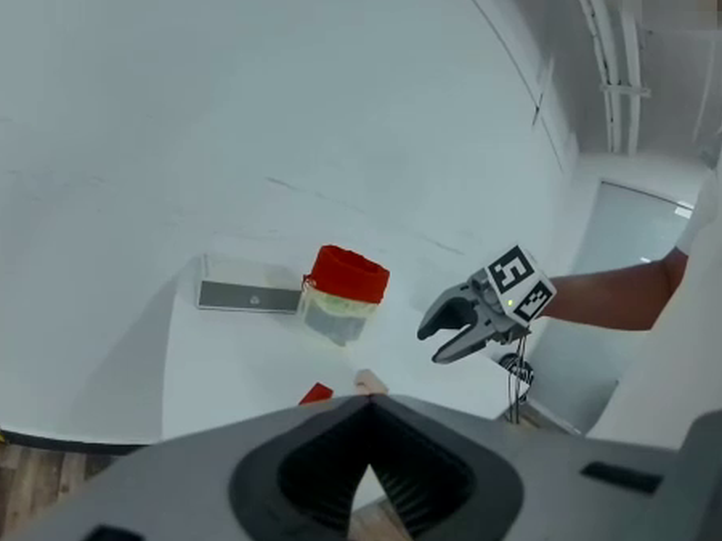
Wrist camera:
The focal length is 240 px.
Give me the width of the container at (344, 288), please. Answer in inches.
6.8 inches

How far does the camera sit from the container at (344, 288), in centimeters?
50.0 centimeters

